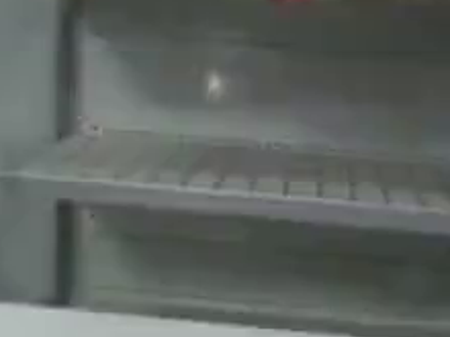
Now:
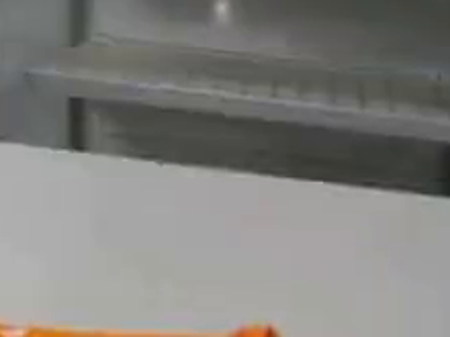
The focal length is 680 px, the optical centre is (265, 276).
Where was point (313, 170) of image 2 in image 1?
[329, 265]
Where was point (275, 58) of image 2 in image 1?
[282, 145]
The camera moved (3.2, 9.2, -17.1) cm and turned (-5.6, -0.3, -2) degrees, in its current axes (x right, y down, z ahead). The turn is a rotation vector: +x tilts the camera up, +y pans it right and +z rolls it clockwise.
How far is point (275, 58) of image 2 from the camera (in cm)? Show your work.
In image 1: (282, 145)
Lens distortion: small
Corrected for the turn = (282, 145) rotated by (5.6, 0.3, 2) degrees = (292, 75)
Parallax in x = 292 - 275 = 17 px
Pixels from centre = 292 - 265 = 27 px
Depth = (focal length · move right - pixels from centre · move ahead) / parallax = (680 · 3.2 - 27 · (-17.1)) / 17 = (2176 - (-461.7)) / 17 = 2637.7 / 17 = 155.2 cm
